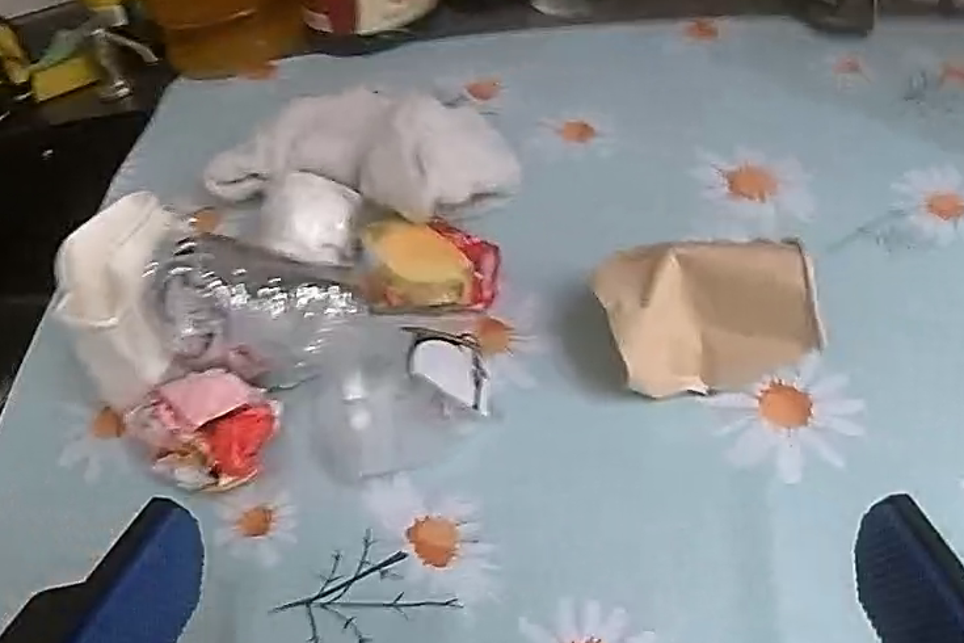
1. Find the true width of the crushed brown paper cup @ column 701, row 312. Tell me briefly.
3.0 inches wide.
